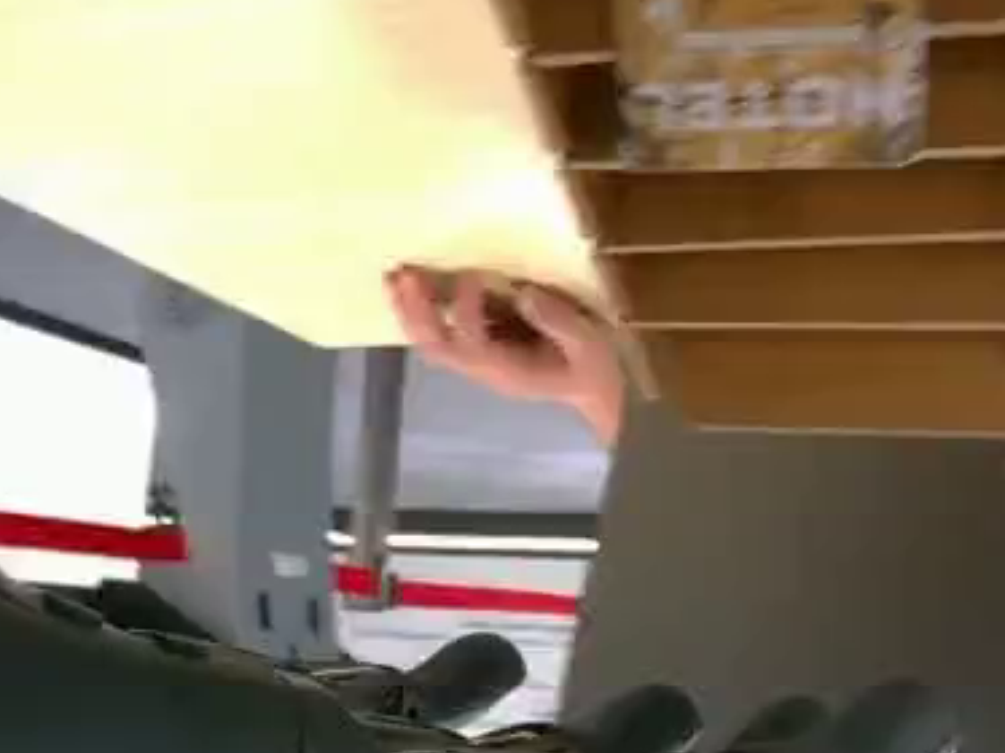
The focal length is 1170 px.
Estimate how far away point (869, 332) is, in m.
0.30
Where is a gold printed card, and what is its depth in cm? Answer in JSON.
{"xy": [767, 38], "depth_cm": 21.4}
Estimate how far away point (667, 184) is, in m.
0.27
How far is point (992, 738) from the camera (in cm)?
34.6
